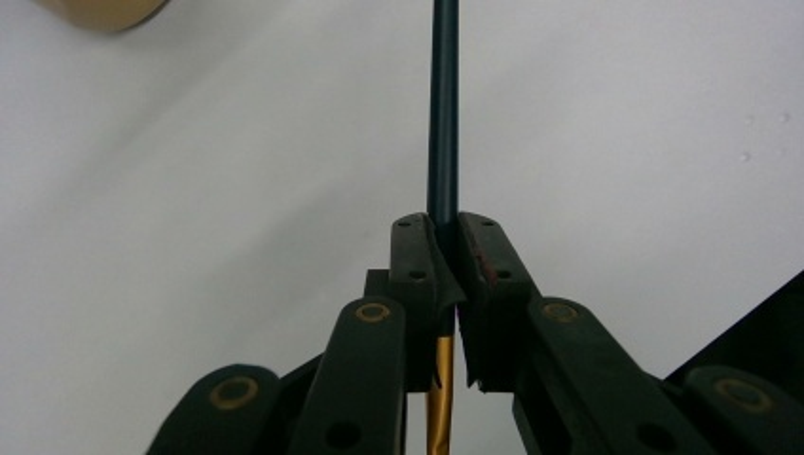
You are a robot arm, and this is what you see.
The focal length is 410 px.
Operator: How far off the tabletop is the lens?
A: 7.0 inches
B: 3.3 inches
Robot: A
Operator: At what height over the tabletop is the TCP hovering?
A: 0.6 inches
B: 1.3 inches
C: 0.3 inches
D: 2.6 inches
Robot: D
